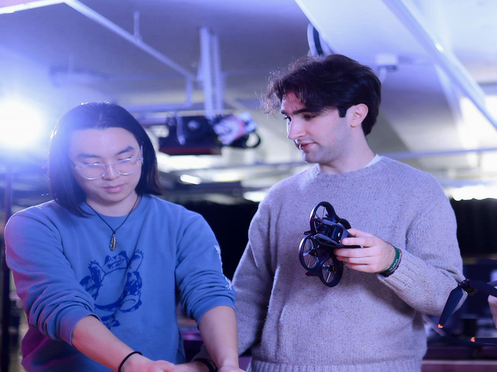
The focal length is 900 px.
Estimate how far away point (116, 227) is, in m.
1.907
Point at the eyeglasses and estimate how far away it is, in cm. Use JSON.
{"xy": [115, 167], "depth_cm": 186.7}
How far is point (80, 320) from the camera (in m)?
1.680
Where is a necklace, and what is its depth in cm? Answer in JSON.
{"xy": [118, 227], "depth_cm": 190.7}
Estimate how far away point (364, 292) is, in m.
1.994
